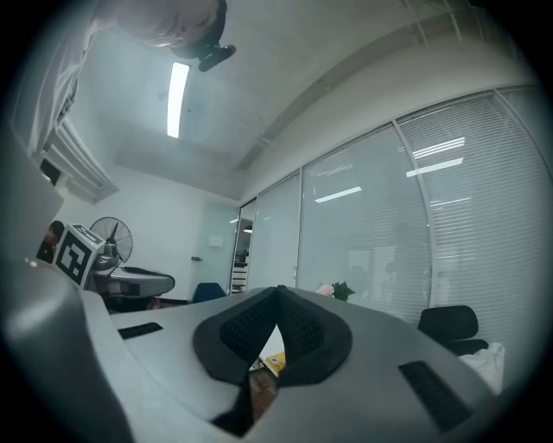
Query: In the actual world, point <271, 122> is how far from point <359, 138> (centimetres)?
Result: Somewhere around 154.3 centimetres.
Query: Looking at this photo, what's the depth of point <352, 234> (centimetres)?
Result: Approximately 88.8 centimetres.
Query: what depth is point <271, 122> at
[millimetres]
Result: Point <271, 122> sits about 1885 millimetres away.
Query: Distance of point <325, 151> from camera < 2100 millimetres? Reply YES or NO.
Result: YES.
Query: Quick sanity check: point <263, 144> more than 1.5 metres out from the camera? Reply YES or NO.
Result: YES.
